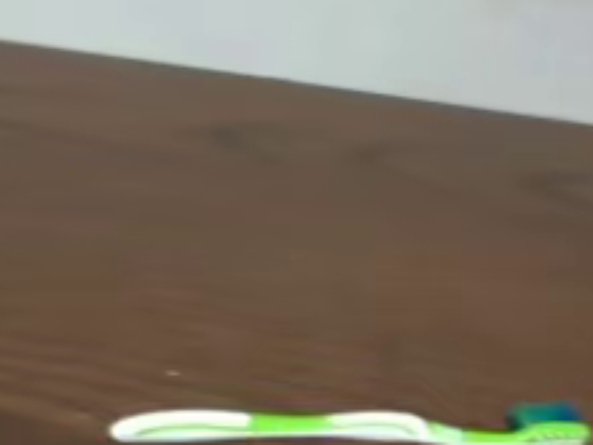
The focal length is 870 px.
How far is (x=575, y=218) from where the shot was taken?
50.6 centimetres

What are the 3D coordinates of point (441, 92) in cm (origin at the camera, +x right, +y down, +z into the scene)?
(10.1, -9.1, 61.2)

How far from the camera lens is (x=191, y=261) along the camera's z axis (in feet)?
1.37

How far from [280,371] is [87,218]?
139mm

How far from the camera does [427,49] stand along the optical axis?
596 mm

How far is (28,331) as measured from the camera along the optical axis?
0.36m

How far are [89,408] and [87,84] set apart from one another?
0.29m

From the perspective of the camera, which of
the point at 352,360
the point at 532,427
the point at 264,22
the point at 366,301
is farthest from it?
the point at 264,22

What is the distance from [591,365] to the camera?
0.39m

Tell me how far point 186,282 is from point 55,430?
0.10 metres

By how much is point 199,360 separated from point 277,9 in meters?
0.30

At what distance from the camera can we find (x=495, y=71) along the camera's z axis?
0.60 metres

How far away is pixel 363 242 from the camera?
453 mm

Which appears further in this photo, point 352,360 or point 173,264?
point 173,264

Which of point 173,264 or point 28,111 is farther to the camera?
point 28,111

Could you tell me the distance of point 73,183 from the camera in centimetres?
46.2

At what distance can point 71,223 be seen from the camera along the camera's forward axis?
1.411 ft

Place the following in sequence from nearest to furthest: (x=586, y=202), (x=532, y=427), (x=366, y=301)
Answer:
(x=532, y=427)
(x=366, y=301)
(x=586, y=202)

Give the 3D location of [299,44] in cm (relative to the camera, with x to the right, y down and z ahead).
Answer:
(0.2, -12.2, 59.7)

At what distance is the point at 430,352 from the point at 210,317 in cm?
9.8

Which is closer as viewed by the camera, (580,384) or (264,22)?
(580,384)

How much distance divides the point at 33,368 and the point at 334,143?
0.26 meters

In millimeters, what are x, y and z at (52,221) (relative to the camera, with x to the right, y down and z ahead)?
(-121, -1, 430)
